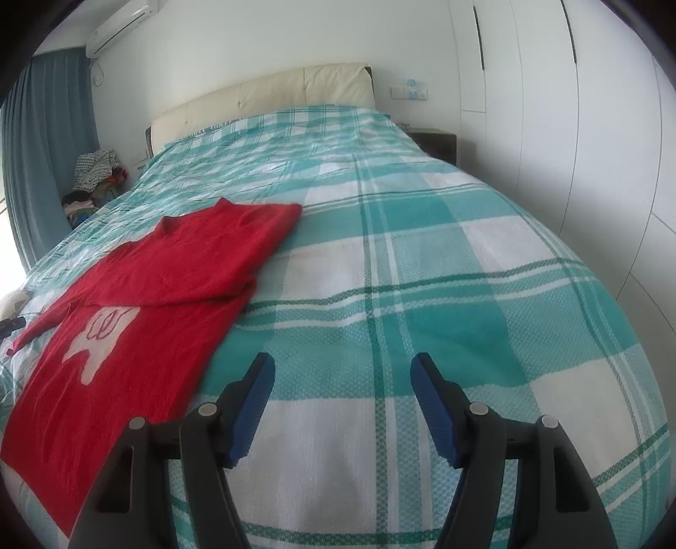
Q1. Find the bed and give the pixel.
A1. <423, 262>

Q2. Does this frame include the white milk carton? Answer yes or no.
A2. no

Q3. Depth to point <412, 328>, please. Use a full sentence.
A3. Relative to the camera, point <412, 328> sits at a depth of 16.5cm.

Q4. Does the photo show a red sweater? Answer yes or no.
A4. yes

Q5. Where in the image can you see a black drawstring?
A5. I can't answer that: there isn't a black drawstring in the photo.

